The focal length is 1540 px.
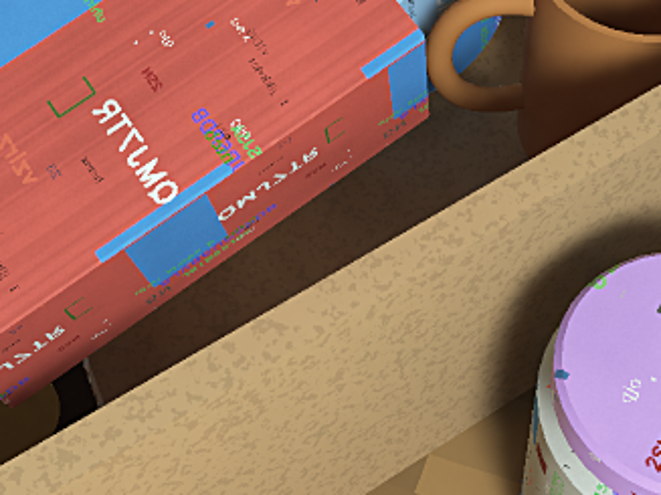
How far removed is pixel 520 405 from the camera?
0.533m

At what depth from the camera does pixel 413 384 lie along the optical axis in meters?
0.475

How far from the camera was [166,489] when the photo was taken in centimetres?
43.0

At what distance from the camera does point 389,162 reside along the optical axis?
58.6 centimetres

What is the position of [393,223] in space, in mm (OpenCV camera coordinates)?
(23, -9, 571)

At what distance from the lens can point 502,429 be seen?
529mm

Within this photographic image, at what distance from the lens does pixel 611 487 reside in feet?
1.336

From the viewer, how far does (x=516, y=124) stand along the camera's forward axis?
593mm

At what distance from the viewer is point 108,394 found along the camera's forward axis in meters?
0.539

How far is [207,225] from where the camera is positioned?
1.429 ft
